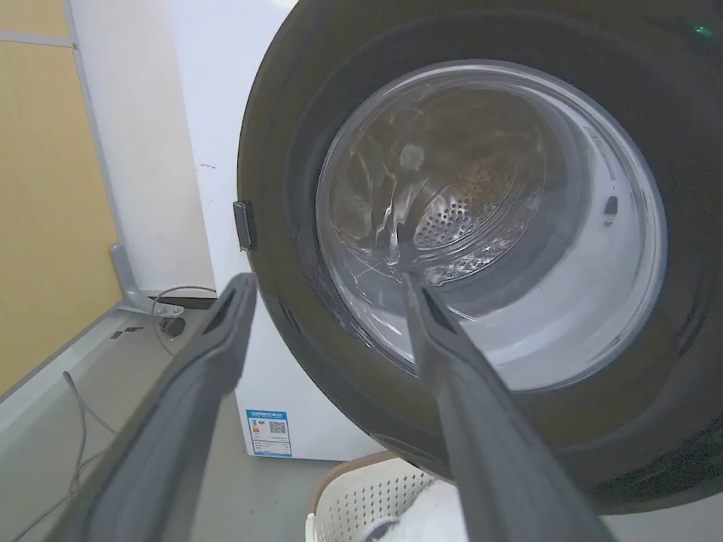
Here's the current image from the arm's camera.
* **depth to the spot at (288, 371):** 56.1 cm
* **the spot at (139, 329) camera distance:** 108.8 cm
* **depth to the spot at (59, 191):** 82.6 cm
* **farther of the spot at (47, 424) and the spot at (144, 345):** the spot at (144, 345)
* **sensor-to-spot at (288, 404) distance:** 59.3 cm
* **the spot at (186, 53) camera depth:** 37.6 cm
